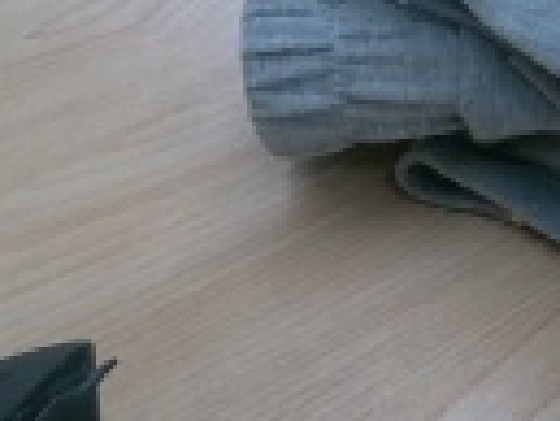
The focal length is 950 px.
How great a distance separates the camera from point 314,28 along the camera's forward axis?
7.36 inches

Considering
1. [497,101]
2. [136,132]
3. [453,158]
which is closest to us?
[497,101]

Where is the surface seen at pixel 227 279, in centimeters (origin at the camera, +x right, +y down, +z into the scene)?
(-1.0, 1.5, 19.6)

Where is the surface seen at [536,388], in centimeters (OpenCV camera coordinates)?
(4.9, 3.4, 17.2)

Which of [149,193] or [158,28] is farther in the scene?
[158,28]

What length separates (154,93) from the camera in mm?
237

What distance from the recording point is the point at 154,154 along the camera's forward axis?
223 mm

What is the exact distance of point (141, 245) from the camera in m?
0.204

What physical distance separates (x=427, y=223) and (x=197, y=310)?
0.052 m

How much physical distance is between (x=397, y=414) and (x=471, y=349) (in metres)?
0.021

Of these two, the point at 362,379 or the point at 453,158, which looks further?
the point at 453,158

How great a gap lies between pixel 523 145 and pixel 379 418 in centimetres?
6.5

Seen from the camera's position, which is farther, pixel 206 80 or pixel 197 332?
pixel 206 80

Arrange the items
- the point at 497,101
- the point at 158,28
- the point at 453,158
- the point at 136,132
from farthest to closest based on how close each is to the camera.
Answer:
the point at 158,28, the point at 136,132, the point at 453,158, the point at 497,101

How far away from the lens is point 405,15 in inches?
7.15

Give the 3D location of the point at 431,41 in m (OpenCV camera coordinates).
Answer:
(0.029, -0.031, 0.179)

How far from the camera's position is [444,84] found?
0.582ft

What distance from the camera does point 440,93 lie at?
17.8 centimetres

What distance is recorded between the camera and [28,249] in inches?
8.12

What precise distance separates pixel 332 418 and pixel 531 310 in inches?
1.84

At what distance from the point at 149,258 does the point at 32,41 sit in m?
0.081

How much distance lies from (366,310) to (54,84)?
102 millimetres

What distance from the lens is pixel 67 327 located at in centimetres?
19.1
